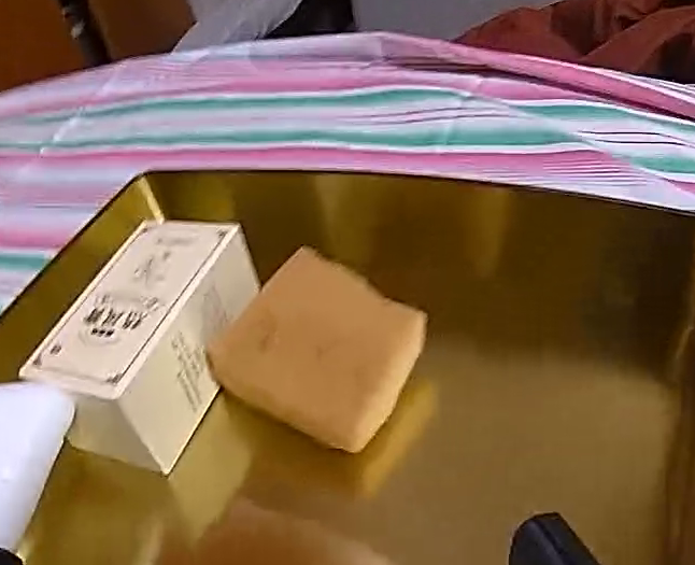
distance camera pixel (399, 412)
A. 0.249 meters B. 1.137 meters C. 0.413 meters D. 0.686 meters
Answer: A
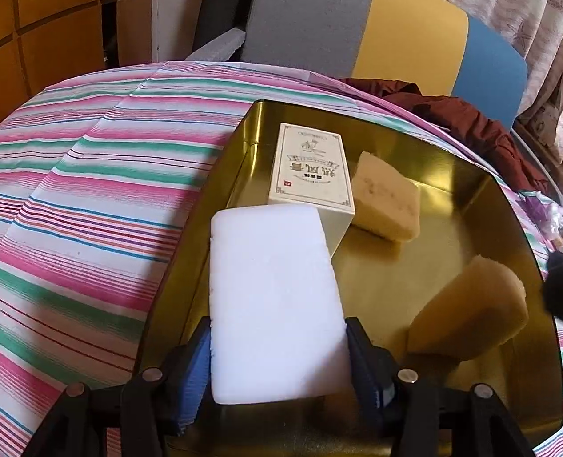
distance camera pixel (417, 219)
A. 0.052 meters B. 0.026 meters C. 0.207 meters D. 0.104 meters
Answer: C
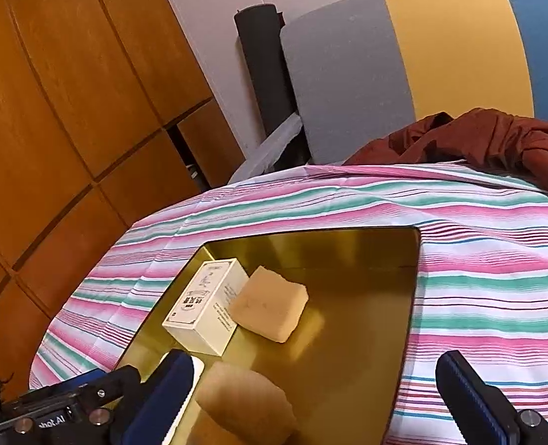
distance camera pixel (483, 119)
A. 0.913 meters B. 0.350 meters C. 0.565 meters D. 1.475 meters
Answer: B
